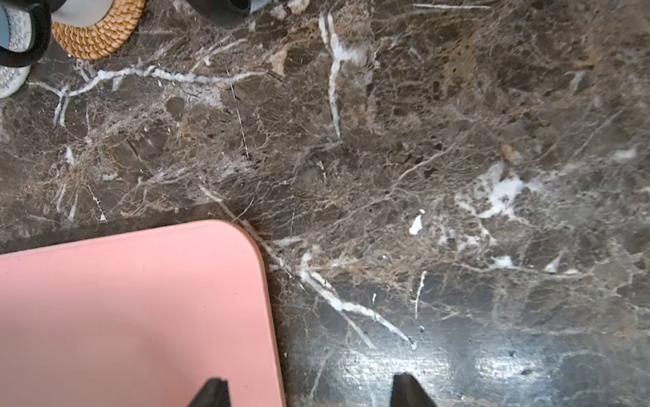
Tell me the distance from the camera to the surface at 296,398. Report lengths in cm. Leave out the unit.
=> 23.3
Is it the surface at 117,115 or the surface at 351,149 that's farther from the camera?
=> surface at 117,115
Which is nearer in depth, the surface at 548,158 or the surface at 94,56?
=> surface at 548,158
